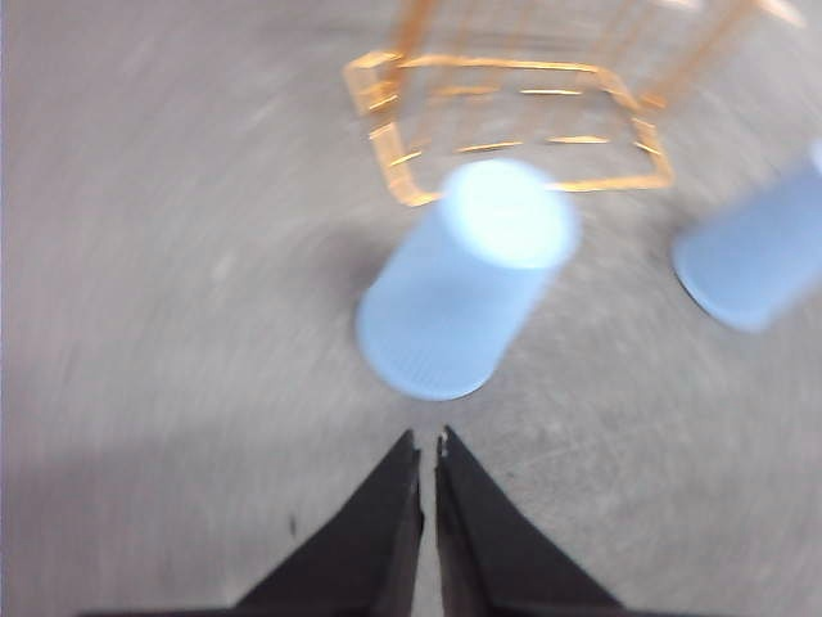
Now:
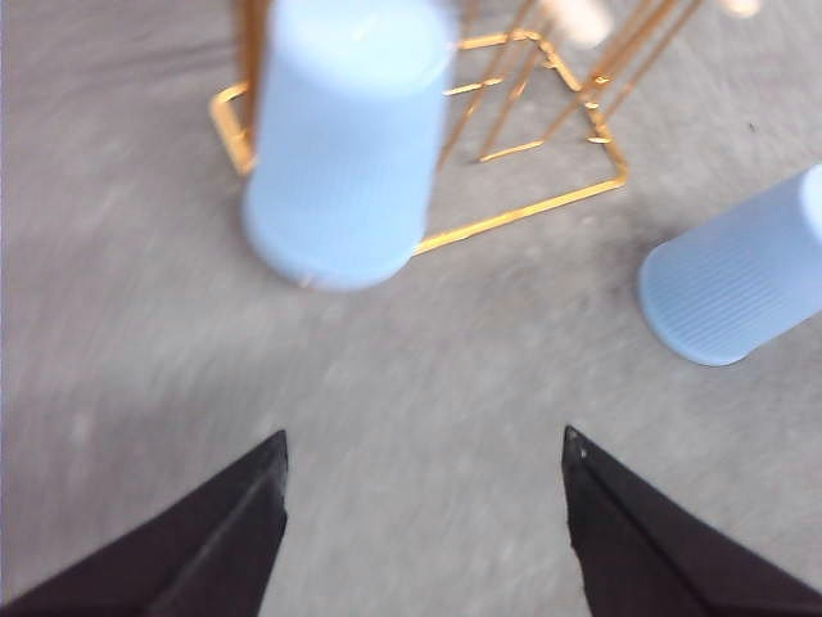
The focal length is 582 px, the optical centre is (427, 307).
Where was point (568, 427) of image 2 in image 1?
[613, 347]
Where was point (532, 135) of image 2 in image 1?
[591, 133]
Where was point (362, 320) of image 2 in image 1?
hidden
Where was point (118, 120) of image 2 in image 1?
[276, 63]
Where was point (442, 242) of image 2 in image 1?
hidden
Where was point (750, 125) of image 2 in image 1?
[769, 161]
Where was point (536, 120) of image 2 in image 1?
[595, 124]
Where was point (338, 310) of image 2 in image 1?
hidden
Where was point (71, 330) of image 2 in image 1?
[227, 197]
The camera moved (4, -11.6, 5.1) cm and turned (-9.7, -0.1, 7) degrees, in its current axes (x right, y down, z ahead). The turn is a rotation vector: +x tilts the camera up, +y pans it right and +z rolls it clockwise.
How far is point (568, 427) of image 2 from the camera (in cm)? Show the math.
Same point in image 1: (613, 347)
Lens distortion: small
Without the rotation = (613, 347) rotated by (9.7, 0.1, -7) degrees = (613, 225)
Shift in y = 225 − 427 = -202 px
Pixels from centre = 225 − 307 = -82 px
Depth = (focal length × move down − pixels from centre × move ahead) ÷ shift = (582 × (-11.6) − (-82) × 5.1) ÷ (-202) = (-6751.2 − (-418.2)) ÷ (-202) = -6333 ÷ (-202) = 31.4 cm
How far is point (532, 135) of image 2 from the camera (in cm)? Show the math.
Same point in image 1: (591, 133)
Lens distortion: small
Without the rotation = (591, 133) rotated by (9.7, 0.1, -7) degrees = (574, -2)
Shift in y = -2 − 135 = -137 px
Pixels from centre = -2 − 307 = -309 px
Depth = (focal length × move down − pixels from centre × move ahead) ÷ shift = (582 × (-11.6) − (-309) × 5.1) ÷ (-137) = (-6751.2 − (-1575.9)) ÷ (-137) = -5175.3 ÷ (-137) = 37.8 cm
